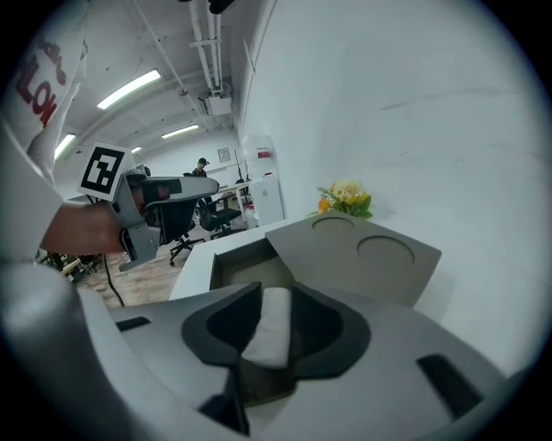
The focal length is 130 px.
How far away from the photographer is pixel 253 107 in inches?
53.63

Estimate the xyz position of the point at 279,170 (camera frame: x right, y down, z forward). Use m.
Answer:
(0.027, -0.450, 1.151)

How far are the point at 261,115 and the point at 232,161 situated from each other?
3.612 m

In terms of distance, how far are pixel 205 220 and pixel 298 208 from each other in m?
1.372

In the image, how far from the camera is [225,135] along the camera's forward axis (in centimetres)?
397.6

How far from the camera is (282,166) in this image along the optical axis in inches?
41.17

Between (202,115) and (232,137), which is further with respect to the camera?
(232,137)

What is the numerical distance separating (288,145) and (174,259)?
2456 millimetres

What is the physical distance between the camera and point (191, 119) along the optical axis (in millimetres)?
2801

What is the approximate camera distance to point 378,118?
0.818ft

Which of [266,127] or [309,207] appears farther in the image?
[266,127]

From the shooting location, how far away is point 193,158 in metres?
3.907

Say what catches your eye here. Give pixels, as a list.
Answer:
- drawer (241, 263)

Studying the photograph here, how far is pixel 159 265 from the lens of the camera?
5.775 ft

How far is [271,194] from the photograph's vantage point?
1.251m

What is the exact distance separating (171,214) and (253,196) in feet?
3.739

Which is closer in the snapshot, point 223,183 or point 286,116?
point 286,116

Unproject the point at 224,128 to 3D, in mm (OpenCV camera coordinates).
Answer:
(-1812, -3194, 3880)
